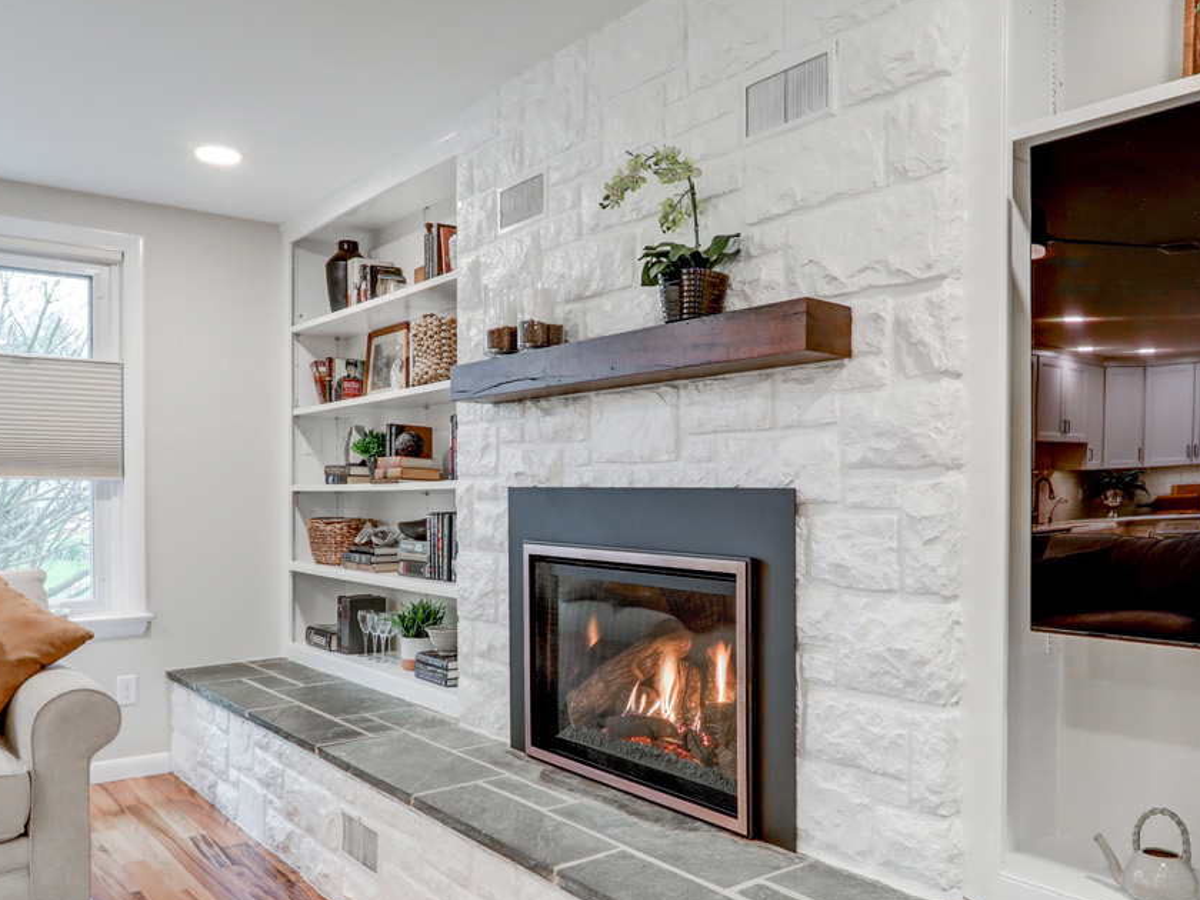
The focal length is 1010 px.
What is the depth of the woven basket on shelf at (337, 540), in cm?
424.2
